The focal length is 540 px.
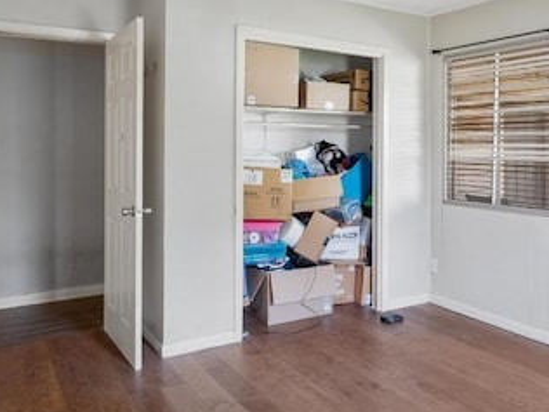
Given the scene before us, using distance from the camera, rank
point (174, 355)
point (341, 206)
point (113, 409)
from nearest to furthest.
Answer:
1. point (113, 409)
2. point (174, 355)
3. point (341, 206)

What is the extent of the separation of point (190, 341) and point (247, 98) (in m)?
1.65

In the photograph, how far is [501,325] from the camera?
391 centimetres

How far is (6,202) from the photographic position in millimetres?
4556

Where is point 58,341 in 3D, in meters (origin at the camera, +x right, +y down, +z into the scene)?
(-1.41, 0.87, 3.76)

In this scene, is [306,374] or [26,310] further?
[26,310]

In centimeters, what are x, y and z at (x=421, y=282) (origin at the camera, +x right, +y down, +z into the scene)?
(121, 61, 448)

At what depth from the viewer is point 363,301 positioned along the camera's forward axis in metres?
4.49

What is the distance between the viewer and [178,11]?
10.8ft

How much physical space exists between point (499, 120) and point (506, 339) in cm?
152

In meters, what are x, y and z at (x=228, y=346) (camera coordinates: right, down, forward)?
(-0.29, 0.89, 3.63)

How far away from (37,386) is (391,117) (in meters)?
2.95

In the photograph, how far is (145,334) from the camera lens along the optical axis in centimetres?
380

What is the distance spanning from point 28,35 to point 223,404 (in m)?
2.58

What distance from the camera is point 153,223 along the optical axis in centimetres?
354

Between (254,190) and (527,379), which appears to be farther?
(254,190)

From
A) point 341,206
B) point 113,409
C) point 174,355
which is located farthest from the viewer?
point 341,206

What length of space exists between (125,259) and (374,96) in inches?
86.4

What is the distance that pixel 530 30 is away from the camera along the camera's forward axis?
3516 millimetres

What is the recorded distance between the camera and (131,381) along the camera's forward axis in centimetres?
315

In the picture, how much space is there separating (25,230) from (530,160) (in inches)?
156

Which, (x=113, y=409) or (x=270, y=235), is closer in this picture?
(x=113, y=409)

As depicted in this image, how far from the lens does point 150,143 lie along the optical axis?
11.7ft
